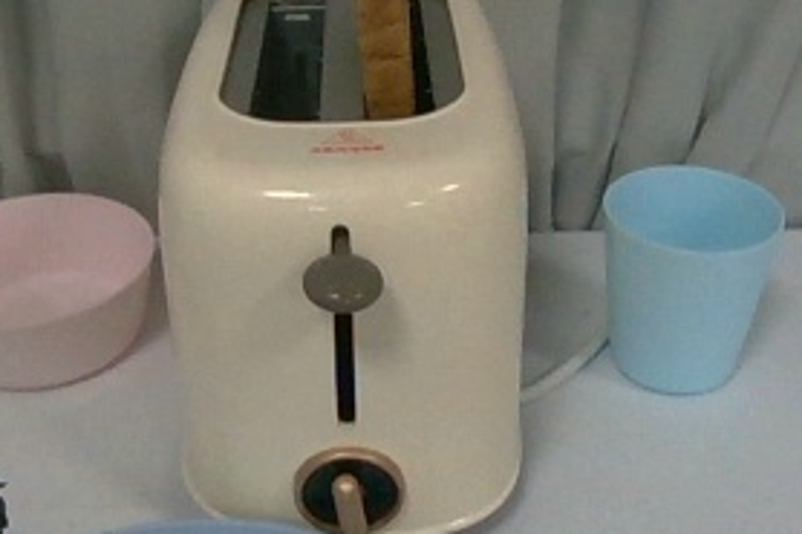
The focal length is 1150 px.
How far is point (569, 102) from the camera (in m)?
0.57
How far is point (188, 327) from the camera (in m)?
0.40
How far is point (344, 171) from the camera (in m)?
0.37
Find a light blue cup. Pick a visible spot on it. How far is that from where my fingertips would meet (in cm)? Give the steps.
Where the fingertips would meet: at (424, 479), depth ≈ 10.0 cm
Light blue cup: at (693, 316), depth ≈ 48.2 cm
Forward = object depth − fingertip depth = 48.2 − 10.0 = 38.2 cm
Right of the fingertips ≈ 14.3 cm
Down from the fingertips ≈ 1.7 cm
Total distance = √(forward² + right² + down²) = √(38.2² + 14.3² + 1.7²) = 40.8 cm
